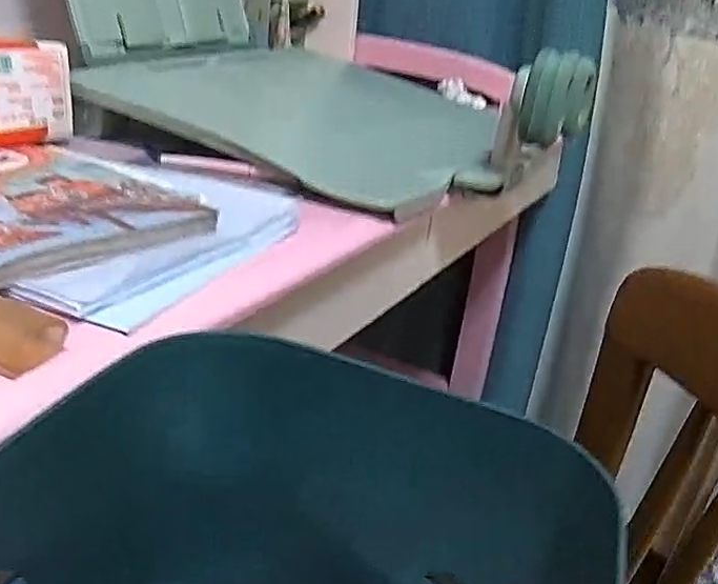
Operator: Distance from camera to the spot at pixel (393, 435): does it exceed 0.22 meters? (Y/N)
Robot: Y
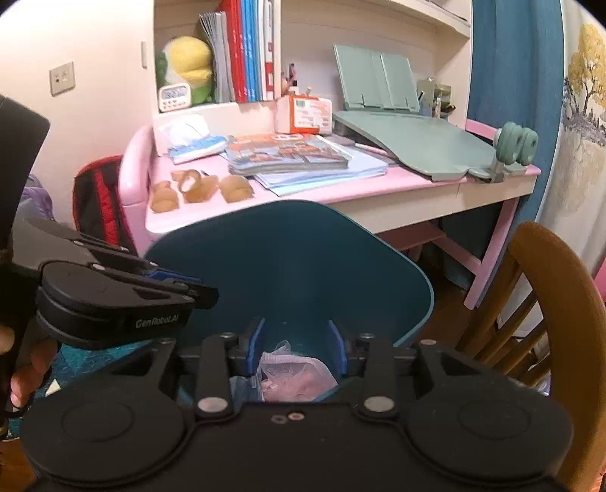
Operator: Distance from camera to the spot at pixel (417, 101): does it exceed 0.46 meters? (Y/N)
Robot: Y
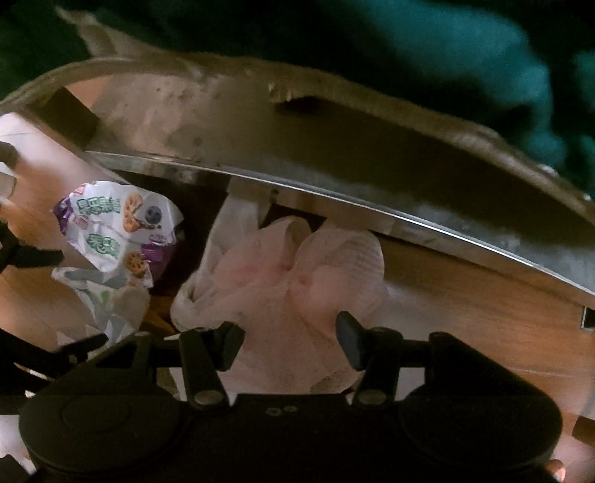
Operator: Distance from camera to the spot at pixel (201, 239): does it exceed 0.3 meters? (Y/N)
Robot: N
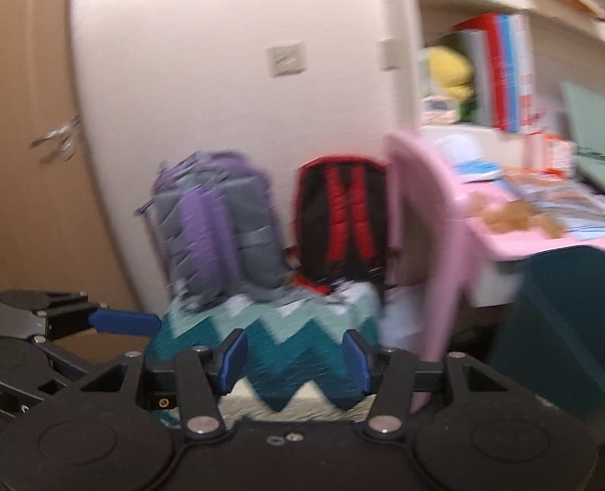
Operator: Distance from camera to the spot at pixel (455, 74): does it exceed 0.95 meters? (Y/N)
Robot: N
